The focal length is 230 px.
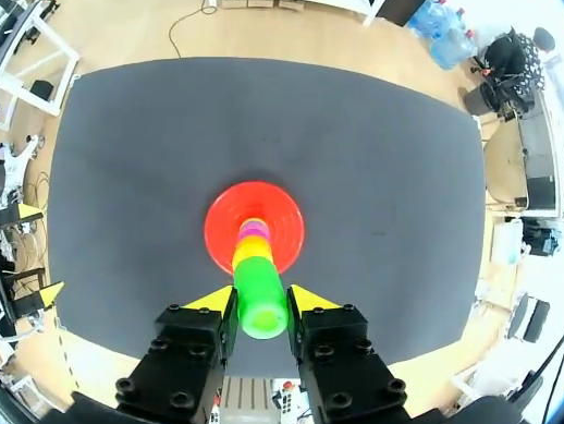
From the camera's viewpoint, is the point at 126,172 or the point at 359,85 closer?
the point at 126,172

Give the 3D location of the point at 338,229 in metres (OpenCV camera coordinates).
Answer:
(0.104, 0.033, 0.419)

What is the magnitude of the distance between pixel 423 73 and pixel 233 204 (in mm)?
1651

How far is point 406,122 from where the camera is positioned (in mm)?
436

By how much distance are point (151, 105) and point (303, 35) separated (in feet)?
3.991

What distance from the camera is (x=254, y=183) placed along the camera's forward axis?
380mm

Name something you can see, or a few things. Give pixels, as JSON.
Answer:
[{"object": "green cylinder", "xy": [259, 299]}]

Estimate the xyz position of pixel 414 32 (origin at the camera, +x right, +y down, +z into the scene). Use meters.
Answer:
(1.062, -1.380, 1.152)

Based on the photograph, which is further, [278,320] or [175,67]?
[175,67]

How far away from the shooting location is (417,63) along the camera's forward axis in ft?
3.841

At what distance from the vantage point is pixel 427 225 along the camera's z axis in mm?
445

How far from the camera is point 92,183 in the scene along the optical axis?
357mm

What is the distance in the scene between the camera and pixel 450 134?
45.4 centimetres

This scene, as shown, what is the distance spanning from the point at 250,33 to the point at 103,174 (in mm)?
1267

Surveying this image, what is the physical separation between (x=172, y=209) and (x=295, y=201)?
22.3 cm

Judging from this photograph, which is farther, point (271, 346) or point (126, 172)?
point (271, 346)

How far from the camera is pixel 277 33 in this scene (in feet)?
3.617

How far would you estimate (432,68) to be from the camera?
118.2 cm
